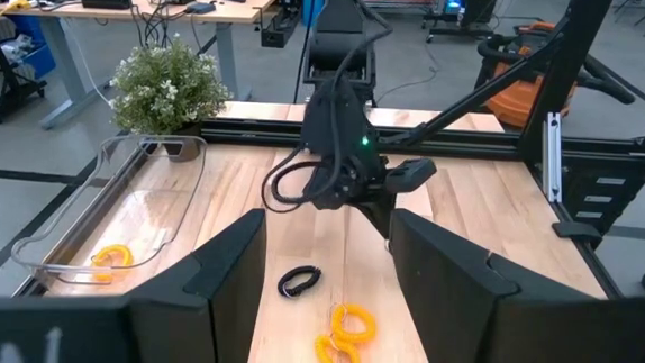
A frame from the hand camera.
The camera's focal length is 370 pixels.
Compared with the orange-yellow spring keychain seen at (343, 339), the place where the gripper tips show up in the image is higher.
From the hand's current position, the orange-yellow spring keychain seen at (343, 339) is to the right.
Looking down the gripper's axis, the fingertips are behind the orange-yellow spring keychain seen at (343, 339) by 22.4 cm.
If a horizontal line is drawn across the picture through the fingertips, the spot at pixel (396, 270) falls below it.
